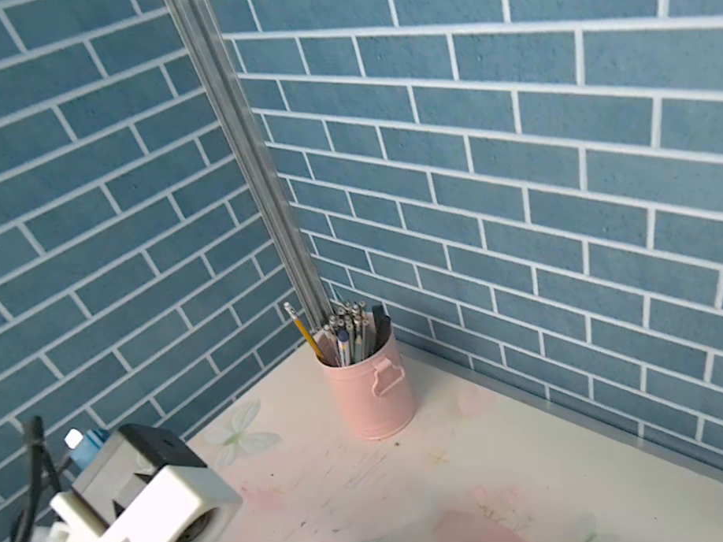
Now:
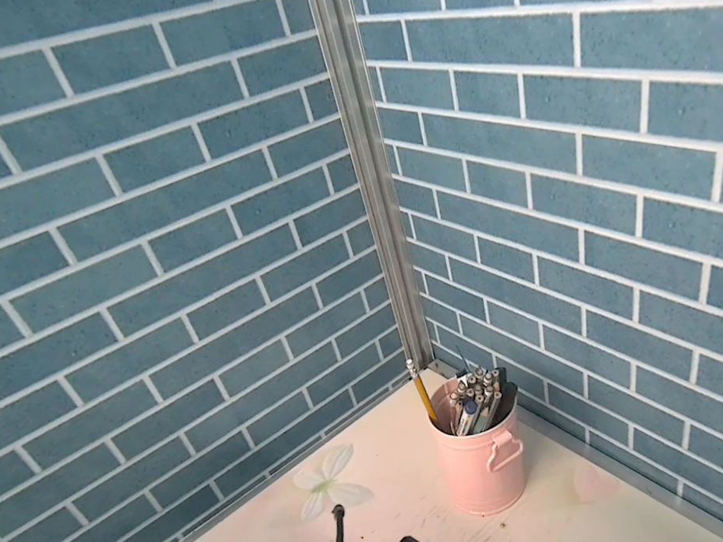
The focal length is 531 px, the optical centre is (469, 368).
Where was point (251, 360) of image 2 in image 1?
[149, 331]
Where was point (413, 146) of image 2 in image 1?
[278, 112]
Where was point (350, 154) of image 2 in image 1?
[220, 126]
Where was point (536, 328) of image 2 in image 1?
[412, 269]
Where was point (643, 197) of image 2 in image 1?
[467, 136]
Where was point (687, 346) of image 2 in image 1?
[526, 263]
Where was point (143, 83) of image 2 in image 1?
out of view
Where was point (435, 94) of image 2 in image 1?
[288, 61]
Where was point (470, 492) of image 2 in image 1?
[362, 419]
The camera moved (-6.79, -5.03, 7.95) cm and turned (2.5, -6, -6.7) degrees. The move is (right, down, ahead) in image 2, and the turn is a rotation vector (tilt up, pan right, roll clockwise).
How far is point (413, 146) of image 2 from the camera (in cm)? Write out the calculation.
Match in image 1: (278, 112)
Lens distortion: small, but non-square pixels can throw off triangulation
Depth ≈ 62.2 cm
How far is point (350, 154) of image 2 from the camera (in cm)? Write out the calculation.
Match in image 1: (220, 126)
Lens distortion: small, but non-square pixels can throw off triangulation
Depth ≈ 66.6 cm
